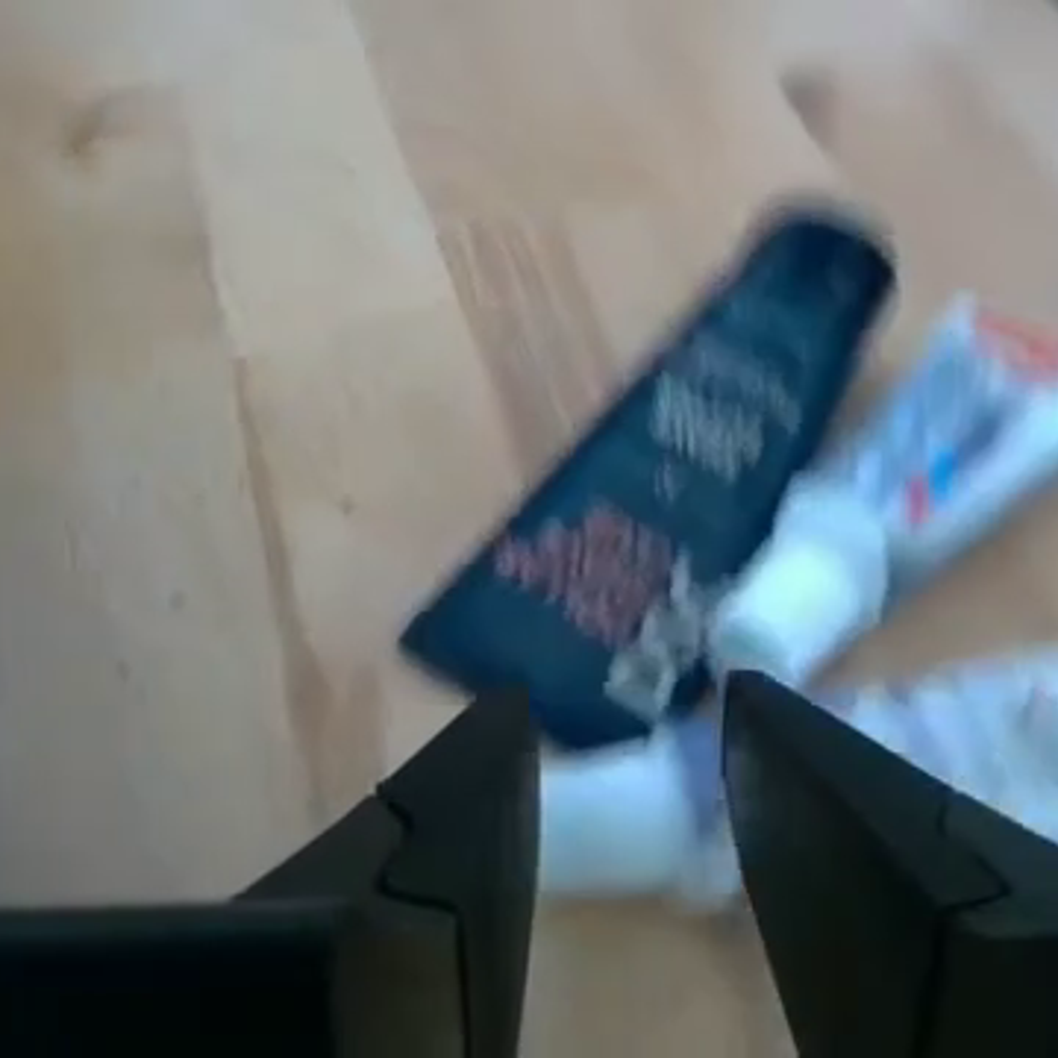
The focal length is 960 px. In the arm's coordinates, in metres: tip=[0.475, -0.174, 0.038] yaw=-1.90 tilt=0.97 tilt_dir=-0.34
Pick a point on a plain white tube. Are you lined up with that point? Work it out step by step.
Plain white tube: at (1030, 762)
Where the gripper would land, going straight down: (611, 773)
Offset right in the picture ≈ 0.061 m
Offset up in the picture ≈ 0.005 m
Picture right, in the arm's axes = (cos(yaw), sin(yaw)) = (cos(-1.90), sin(-1.90)) = (-0.323, -0.946)
Picture up, in the arm's axes = (-sin(yaw), cos(yaw)) = (0.946, -0.323)
Move = offset right × picture right + offset up × picture up = 0.061 × (-0.323, -0.946) + 0.005 × (0.946, -0.323) = (-0.015, -0.059) m
Goal = tip + move = (0.475, -0.174) + (-0.015, -0.059) = (0.460, -0.233) m
Length of the move = √((-0.015)² + (-0.059)²) = 0.061 m
Lined up (within 0.02 m)? 0.061 ≥ 0.02, so no
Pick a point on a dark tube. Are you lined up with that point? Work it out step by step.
Dark tube: at (662, 486)
Where the gripper would land, going straight down: (611, 773)
Offset right in the picture ≈ 0.010 m
Offset up in the picture ≈ 0.047 m
Picture right, in the arm's axes = (cos(yaw), sin(yaw)) = (cos(-1.90), sin(-1.90)) = (-0.323, -0.946)
Picture up, in the arm's axes = (-sin(yaw), cos(yaw)) = (0.946, -0.323)
Move = offset right × picture right + offset up × picture up = 0.010 × (-0.323, -0.946) + 0.047 × (0.946, -0.323) = (0.041, -0.025) m
Goal = tip + move = (0.475, -0.174) + (0.041, -0.025) = (0.516, -0.199) m
Length of the move = √(0.041² + (-0.025)²) = 0.048 m
Lined up (within 0.02 m)? 0.048 ≥ 0.02, so no
